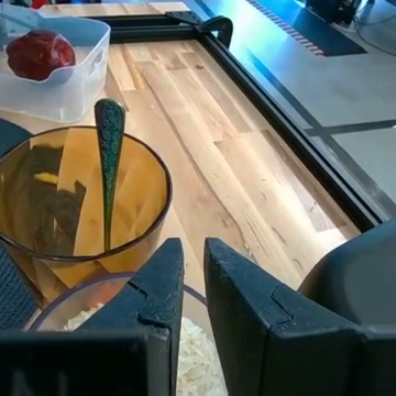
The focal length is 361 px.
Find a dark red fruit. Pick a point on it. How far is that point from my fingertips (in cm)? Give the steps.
Where the fingertips would meet: pixel (200, 257), depth ≈ 10.9 cm
Dark red fruit: pixel (40, 52), depth ≈ 45.6 cm
Ahead = object depth − fingertip depth = 45.6 − 10.9 = 34.7 cm
Right of the fingertips ≈ -17.0 cm
Down from the fingertips ≈ -20.2 cm
Total distance = √(ahead² + right² + down²) = √(34.7² + (-17.0)² + (-20.2)²) = 43.6 cm
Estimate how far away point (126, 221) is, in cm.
23.2
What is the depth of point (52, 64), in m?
0.460
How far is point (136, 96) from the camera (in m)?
0.521
